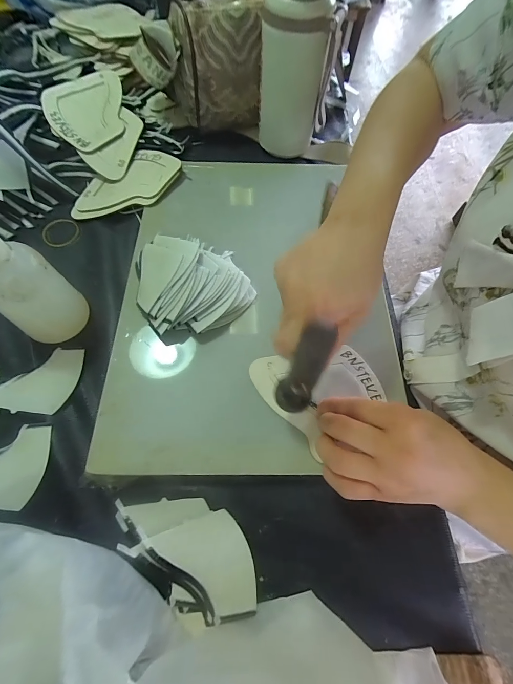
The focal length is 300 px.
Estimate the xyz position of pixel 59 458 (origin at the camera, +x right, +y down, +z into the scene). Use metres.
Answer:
(-0.178, 0.106, 0.272)

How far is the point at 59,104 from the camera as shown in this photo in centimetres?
40.9

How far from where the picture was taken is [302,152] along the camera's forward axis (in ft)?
1.52

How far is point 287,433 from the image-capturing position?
10.93 inches

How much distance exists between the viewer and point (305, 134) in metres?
0.46

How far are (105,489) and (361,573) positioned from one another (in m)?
0.23

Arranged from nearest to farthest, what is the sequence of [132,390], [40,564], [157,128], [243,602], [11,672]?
1. [11,672]
2. [40,564]
3. [243,602]
4. [132,390]
5. [157,128]

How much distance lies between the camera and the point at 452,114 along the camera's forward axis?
26.9cm

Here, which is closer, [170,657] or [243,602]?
[170,657]

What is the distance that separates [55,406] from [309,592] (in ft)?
0.90

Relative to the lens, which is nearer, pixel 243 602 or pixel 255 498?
pixel 243 602

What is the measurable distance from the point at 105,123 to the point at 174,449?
44.8cm

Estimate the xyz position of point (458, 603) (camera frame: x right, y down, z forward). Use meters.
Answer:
(0.158, 0.204, 0.235)

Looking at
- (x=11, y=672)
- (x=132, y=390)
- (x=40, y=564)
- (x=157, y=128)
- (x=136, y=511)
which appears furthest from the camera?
(x=157, y=128)

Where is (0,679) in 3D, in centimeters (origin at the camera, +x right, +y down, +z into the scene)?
(-14.3, 18.9, 16.8)

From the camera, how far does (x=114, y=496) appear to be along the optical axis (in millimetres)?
261

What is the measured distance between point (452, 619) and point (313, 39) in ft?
1.90

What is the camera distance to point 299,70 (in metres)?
0.37

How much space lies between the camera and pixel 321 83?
1.293 feet

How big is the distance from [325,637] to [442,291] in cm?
28.4

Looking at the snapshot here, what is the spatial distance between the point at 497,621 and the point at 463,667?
0.92 m

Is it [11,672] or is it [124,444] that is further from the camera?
[124,444]

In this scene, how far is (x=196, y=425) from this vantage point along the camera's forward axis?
280 mm
